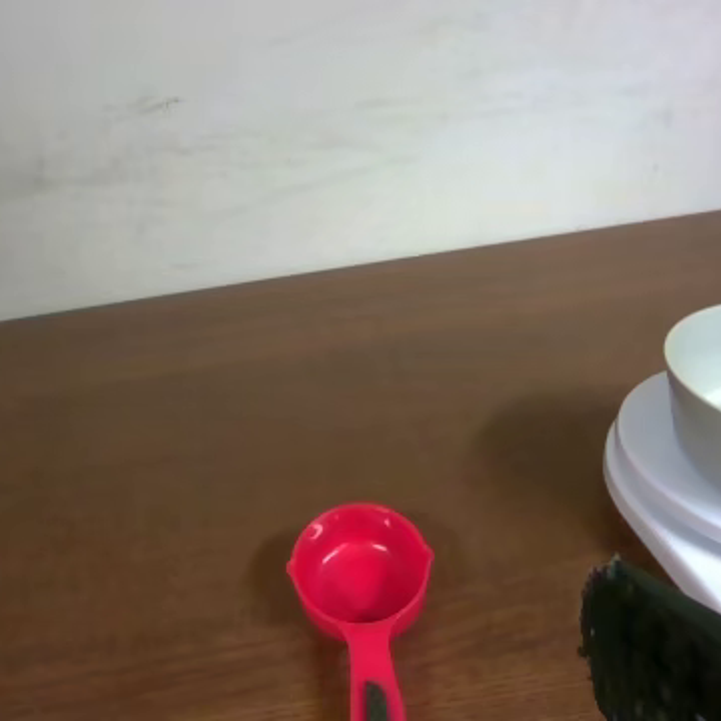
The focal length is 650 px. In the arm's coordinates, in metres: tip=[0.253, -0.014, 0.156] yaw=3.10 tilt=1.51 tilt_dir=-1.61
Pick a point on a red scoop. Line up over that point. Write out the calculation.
Red scoop: pixel (359, 567)
Spot straight below the gripper: below the image
Error right in the image: about 0.010 m
Error up in the image: about 0.149 m
Image right, in the arm's axes = (cos(yaw), sin(yaw)) = (cos(3.10), sin(3.10)) = (-0.999, 0.042)
Image up, in the arm's axes = (-sin(yaw), cos(yaw)) = (-0.042, -0.999)
Move = error right * image right + error up * image up = 0.010 * (-0.999, 0.042) + 0.149 * (-0.042, -0.999) = (-0.016, -0.148) m
New position = tip + move = (0.253, -0.014) + (-0.016, -0.148) = (0.237, -0.162) m
Distance to move = sqrt((-0.016)^2 + (-0.148)^2) = 0.149 m
Lined up before moving (within 0.02 m)? 0.149 >= 0.02, so no
